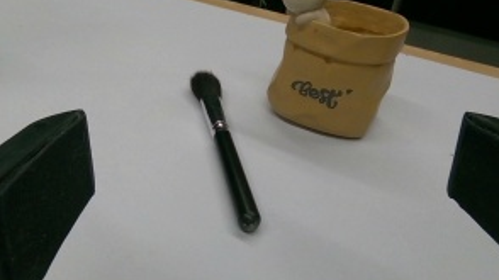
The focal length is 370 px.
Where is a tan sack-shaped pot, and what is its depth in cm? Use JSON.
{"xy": [328, 87], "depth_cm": 23.8}
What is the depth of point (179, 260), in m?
0.17
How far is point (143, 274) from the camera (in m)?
0.16
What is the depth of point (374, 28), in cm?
26.6
